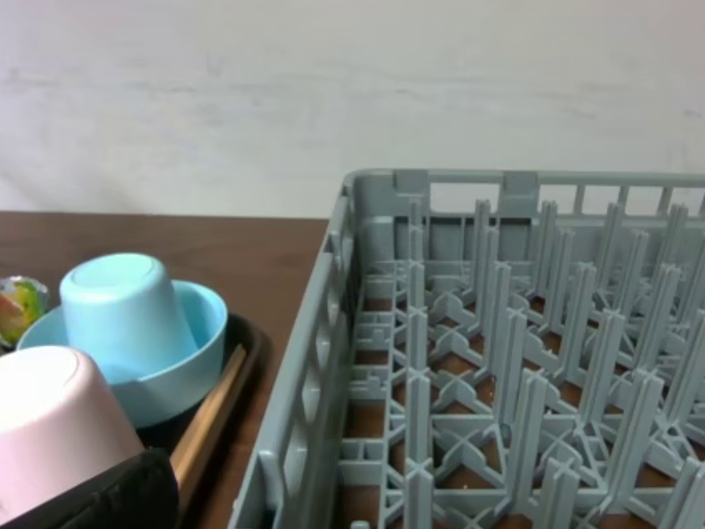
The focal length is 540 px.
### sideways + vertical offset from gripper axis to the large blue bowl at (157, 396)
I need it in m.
0.160 left and 0.110 down

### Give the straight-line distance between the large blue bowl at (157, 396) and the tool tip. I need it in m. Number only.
0.269

